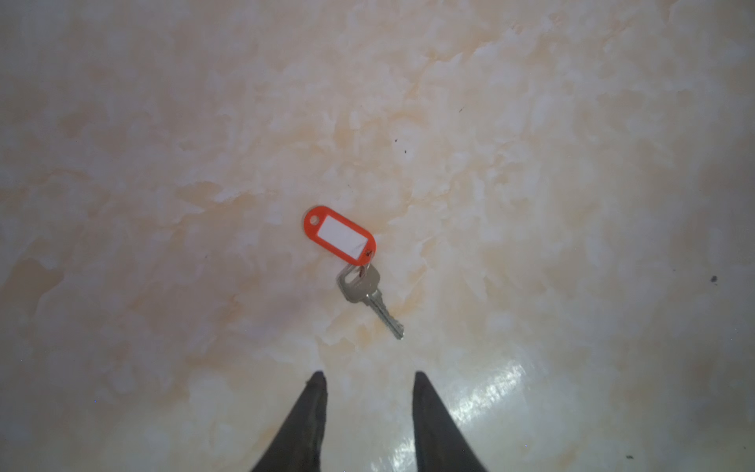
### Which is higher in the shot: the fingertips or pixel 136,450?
the fingertips

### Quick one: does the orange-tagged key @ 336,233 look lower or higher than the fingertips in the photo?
higher

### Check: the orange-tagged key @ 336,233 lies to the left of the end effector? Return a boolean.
true

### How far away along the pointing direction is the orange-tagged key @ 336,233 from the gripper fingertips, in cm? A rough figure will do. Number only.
9

